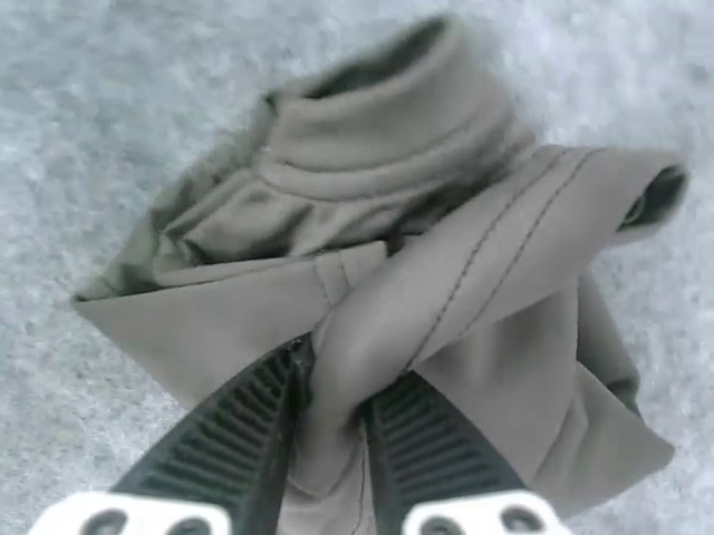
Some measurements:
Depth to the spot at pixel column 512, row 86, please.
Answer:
about 141 millimeters
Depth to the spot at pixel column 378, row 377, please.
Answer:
about 110 millimeters
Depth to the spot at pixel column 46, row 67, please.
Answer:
about 136 millimeters
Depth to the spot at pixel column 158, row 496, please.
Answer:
about 76 millimeters
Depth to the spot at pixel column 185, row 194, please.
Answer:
about 141 millimeters
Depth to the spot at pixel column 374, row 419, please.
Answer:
about 102 millimeters
